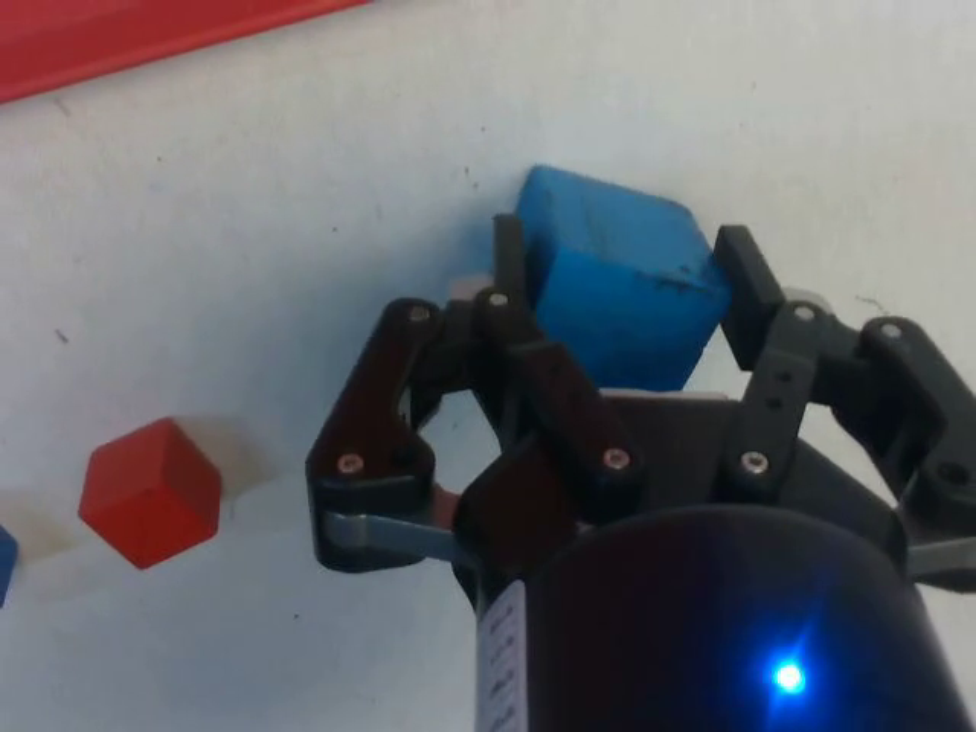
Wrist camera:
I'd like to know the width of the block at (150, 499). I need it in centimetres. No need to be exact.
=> 4 centimetres.
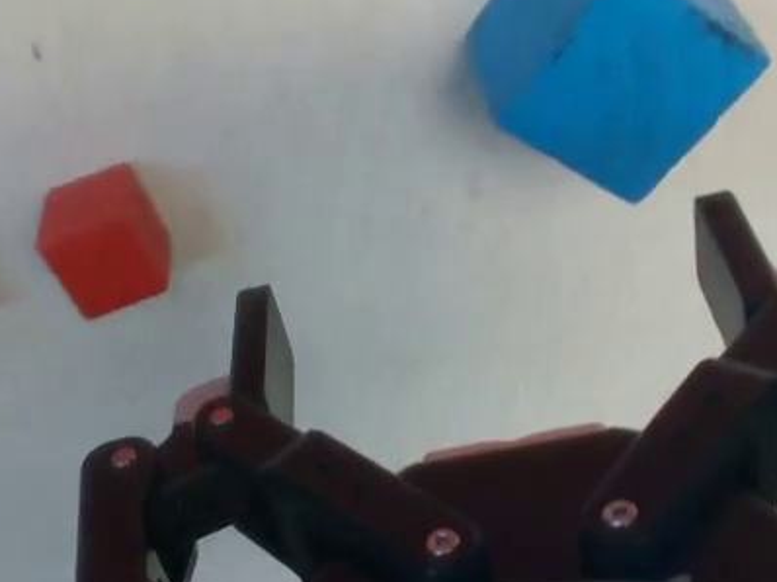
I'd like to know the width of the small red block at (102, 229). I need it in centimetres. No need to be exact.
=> 4 centimetres.
